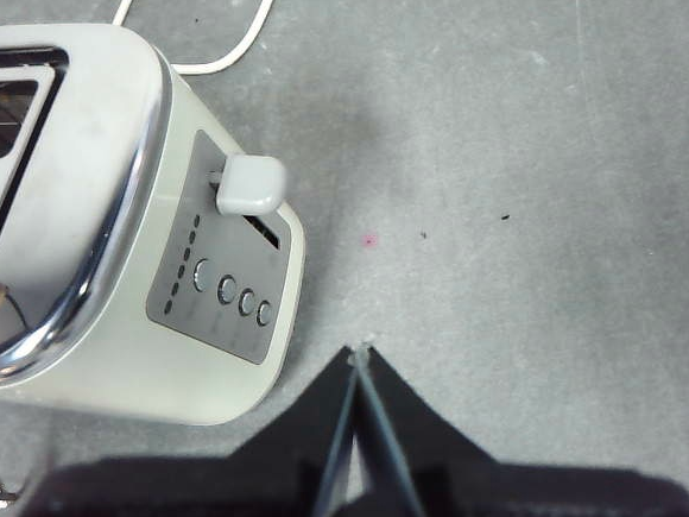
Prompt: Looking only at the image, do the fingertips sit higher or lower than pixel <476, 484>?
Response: higher

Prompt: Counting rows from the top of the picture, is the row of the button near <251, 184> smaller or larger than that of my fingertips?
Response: smaller

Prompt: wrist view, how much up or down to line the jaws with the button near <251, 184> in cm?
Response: 1.5 up

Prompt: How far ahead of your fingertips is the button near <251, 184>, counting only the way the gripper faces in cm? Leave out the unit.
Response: 11.4

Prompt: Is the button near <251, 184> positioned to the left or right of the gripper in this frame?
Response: left

